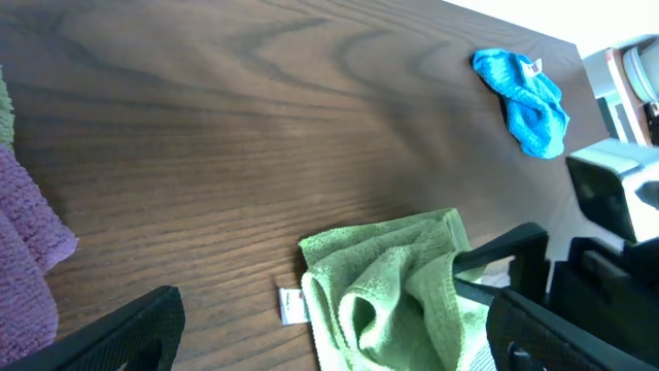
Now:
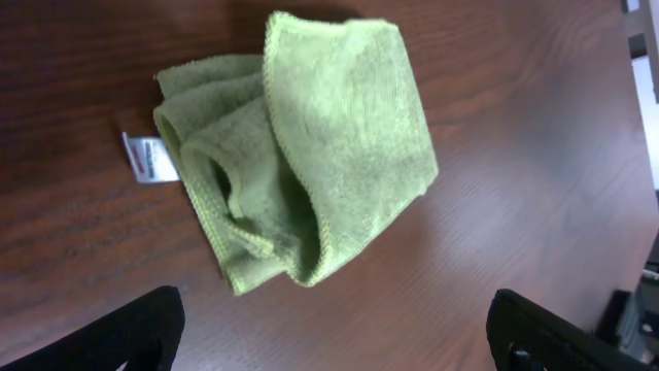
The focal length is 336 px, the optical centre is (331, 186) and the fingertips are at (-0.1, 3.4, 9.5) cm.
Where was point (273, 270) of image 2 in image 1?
out of view
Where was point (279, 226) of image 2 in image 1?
[382, 355]
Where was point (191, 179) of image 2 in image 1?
[330, 322]
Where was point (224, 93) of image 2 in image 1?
[349, 258]
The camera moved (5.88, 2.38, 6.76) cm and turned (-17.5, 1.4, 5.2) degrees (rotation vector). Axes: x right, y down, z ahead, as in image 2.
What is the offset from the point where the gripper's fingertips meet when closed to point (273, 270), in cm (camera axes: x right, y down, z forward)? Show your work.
In image 1: out of view, so can't triangulate
Depth ≈ 17.9 cm
Right of the camera = (x - centre x) · depth / focal length = (273 - 331) · 17.9 / 336 = -3.1 cm
Down from the camera = (y - centre y) · depth / focal length = (270 - 186) · 17.9 / 336 = 4.5 cm
From the fingertips = (right, down, depth) - fingertips = (-3.1, 4.5, 17.9) - (-0.1, 3.4, 9.5) = (-3.0, 1.1, 8.4) cm
Is that point where the fingertips would close? no
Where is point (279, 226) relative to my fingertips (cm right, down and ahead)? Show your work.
In image 1: (382, 355)
Lens distortion: small
Without the rotation = (382, 355) rotated by (17.5, -1.4, -5.2) degrees = (378, 236)
Shift in x = 378 - 279 = 99 px
Pixels from centre = 378 - 331 = 47 px
Depth = (focal length · move right - pixels from centre · move ahead) / shift = (336 · 5.88 - 47 · 6.76) / 99 = (1975.68 - 317.72) / 99 = 1657.96 / 99 = 16.7 cm
Right of the camera = (x - centre x) · depth / focal length = (279 - 331) · 16.7 / 336 = -2.6 cm
Down from the camera = (y - centre y) · depth / focal length = (226 - 186) · 16.7 / 336 = 2.0 cm
From the fingertips = (right, down, depth) - fingertips = (-2.6, 2.0, 16.7) - (-0.1, 3.4, 9.5) = (-2.5, -1.4, 7.2) cm
Is that point where the fingertips would close? no
